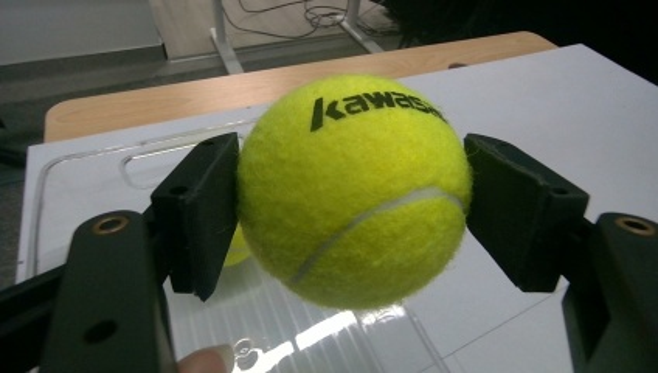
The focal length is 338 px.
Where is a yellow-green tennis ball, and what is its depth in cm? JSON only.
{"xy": [353, 190], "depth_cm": 6.6}
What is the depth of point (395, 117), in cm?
7.1
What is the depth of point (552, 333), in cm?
24.0
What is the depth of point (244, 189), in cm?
8.0
